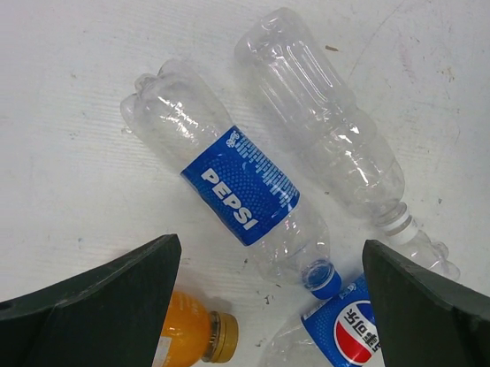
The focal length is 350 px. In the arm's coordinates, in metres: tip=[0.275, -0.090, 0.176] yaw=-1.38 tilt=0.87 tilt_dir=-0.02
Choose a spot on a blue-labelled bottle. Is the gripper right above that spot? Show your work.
Blue-labelled bottle: at (173, 113)
Where the gripper would land: (239, 222)
Error right in the image ≈ -0.046 m
Error up in the image ≈ 0.076 m
Image right, in the arm's axes = (cos(yaw), sin(yaw)) = (cos(-1.38), sin(-1.38)) = (0.190, -0.982)
Image up, in the arm's axes = (-sin(yaw), cos(yaw)) = (0.982, 0.190)
Move = error right · image right + error up · image up = -0.046 · (0.190, -0.982) + 0.076 · (0.982, 0.190) = (0.066, 0.060) m
Target = tip + move = (0.275, -0.090) + (0.066, 0.060) = (0.341, -0.030) m
Length of the move = √(0.066² + 0.060²) = 0.089 m
Lined up (within 0.02 m)? 0.089 ≥ 0.02, so no
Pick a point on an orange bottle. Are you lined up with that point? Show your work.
Orange bottle: at (195, 334)
Where the gripper would land: (239, 222)
Error right in the image ≈ -0.033 m
Error up in the image ≈ -0.084 m
Image right, in the arm's axes = (cos(yaw), sin(yaw)) = (cos(-1.38), sin(-1.38)) = (0.190, -0.982)
Image up, in the arm's axes = (-sin(yaw), cos(yaw)) = (0.982, 0.190)
Move = error right · image right + error up · image up = -0.033 · (0.190, -0.982) + (-0.084) · (0.982, 0.190) = (-0.089, 0.016) m
Target = tip + move = (0.275, -0.090) + (-0.089, 0.016) = (0.186, -0.074) m
Length of the move = √((-0.089)² + 0.016²) = 0.090 m
Lined up (within 0.02 m)? 0.090 ≥ 0.02, so no
